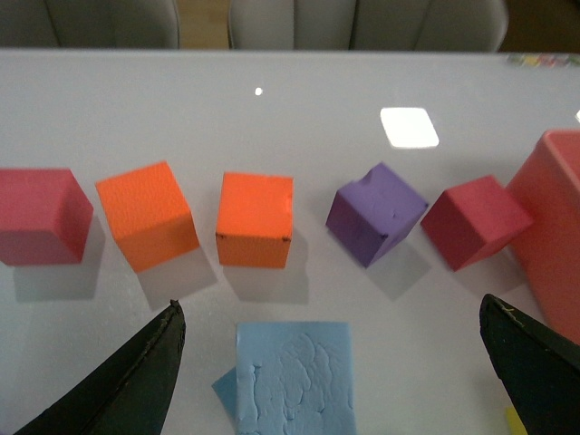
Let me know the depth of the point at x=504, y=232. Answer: 306mm
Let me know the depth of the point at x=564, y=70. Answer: 592mm
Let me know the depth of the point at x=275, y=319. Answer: 309mm
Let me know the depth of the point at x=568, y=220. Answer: 297mm
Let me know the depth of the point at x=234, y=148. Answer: 409mm
